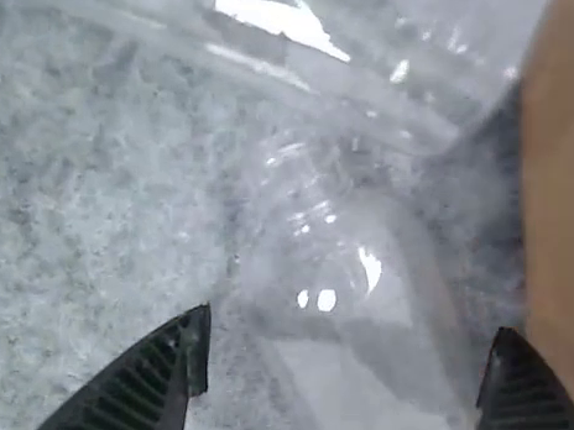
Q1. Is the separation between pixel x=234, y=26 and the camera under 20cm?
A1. yes

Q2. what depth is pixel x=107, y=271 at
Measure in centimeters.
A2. ~13.4cm

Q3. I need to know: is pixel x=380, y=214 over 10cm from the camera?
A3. yes

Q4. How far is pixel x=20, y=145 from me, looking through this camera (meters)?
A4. ~0.121m

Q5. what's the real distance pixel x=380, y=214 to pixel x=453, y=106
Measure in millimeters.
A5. ~29mm

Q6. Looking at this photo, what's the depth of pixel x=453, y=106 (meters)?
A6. ~0.127m

